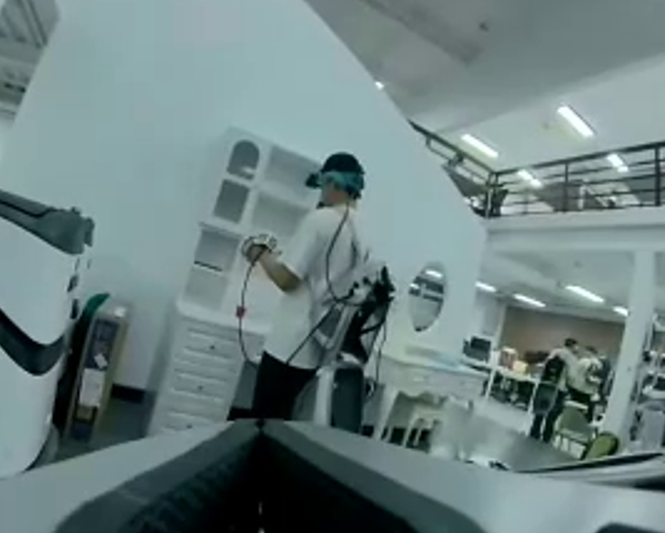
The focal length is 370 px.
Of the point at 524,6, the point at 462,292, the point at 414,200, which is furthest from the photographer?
the point at 524,6

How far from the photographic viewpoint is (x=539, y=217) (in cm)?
519.0

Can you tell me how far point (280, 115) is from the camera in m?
2.464

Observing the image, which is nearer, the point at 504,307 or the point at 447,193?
the point at 447,193

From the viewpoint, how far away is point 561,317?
7.207m

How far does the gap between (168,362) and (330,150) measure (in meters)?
1.809

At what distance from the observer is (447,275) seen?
3.300 meters

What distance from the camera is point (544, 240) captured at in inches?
199.81

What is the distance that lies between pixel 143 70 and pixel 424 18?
211.36 inches

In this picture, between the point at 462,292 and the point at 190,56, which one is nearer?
the point at 190,56

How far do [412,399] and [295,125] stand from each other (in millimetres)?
2147

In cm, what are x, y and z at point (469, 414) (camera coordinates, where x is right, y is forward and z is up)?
(122.6, 323.6, -129.7)

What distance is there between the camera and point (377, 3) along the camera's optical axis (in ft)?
17.326

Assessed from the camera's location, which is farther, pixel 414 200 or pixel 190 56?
pixel 414 200

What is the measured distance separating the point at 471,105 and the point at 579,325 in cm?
460.3

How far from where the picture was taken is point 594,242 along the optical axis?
440.8 cm

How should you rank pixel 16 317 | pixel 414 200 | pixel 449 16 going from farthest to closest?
pixel 449 16 → pixel 414 200 → pixel 16 317

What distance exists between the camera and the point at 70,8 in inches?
68.85

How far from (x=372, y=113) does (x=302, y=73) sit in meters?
0.640

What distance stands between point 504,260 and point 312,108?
15.888 feet

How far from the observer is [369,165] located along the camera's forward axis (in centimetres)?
283.1

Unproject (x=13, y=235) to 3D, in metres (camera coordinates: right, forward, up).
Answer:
(-0.821, 0.758, 0.071)

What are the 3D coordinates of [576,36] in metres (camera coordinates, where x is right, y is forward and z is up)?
(3.916, 4.898, 3.403)
